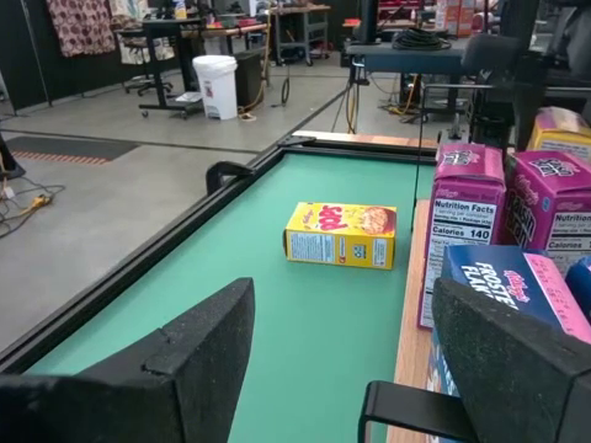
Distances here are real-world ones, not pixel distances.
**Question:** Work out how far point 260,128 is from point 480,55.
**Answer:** 2.868 metres.

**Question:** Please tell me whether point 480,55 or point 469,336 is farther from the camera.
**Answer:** Point 480,55.

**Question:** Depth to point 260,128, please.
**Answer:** 3.097 metres.

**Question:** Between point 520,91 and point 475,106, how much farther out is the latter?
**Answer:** 0.268 metres.

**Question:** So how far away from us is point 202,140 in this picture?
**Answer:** 2.949 metres.

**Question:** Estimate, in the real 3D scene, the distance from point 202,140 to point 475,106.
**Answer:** 2.573 metres.

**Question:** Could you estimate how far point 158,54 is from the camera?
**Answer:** 3.464 metres.

